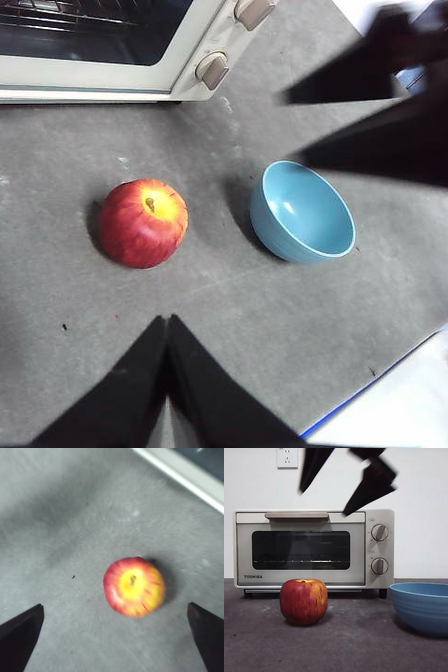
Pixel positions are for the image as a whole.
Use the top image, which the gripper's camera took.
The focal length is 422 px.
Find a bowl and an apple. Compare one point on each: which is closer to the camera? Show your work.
Bowl: pixel (302, 210), depth ≈ 50.6 cm
Apple: pixel (142, 224), depth ≈ 33.5 cm
Depths: 33.5 < 50.6
Closer: apple
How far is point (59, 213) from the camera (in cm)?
37.3
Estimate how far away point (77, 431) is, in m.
0.070
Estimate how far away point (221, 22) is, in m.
0.412
